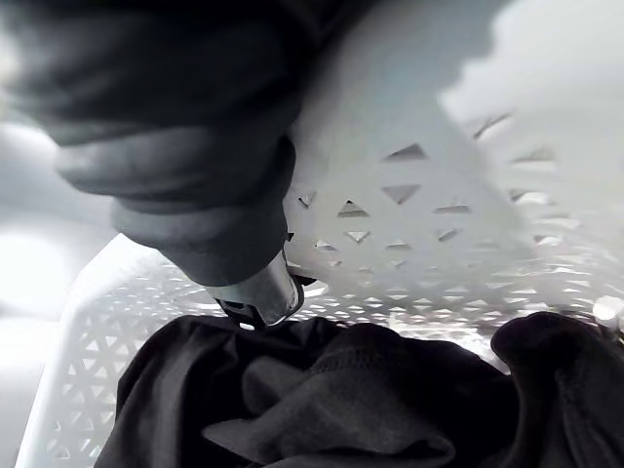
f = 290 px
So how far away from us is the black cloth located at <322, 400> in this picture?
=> approx. 102 mm
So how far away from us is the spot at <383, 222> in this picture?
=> approx. 83 mm
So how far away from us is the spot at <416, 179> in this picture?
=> approx. 68 mm
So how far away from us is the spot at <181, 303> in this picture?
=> approx. 177 mm
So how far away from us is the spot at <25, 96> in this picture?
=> approx. 42 mm
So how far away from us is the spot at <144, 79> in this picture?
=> approx. 40 mm
